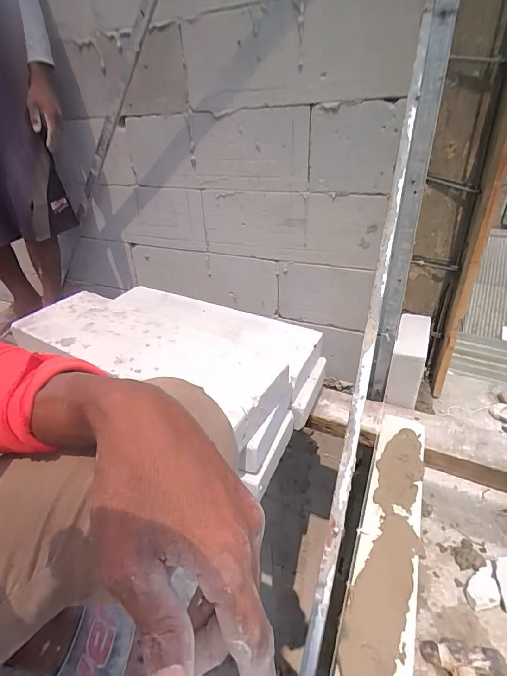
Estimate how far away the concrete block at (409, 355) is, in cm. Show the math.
Endpoints: (418, 315), (398, 407)
Real size: about 25.6 cm
Size in pixels = sqrt((418 - 398)^2 + (407 - 315)^2) = 94 px
Focal length: about 350 px
Depth = focal length * real size / size in pixels = 350 * 25.6 / 94 = 95.3 cm
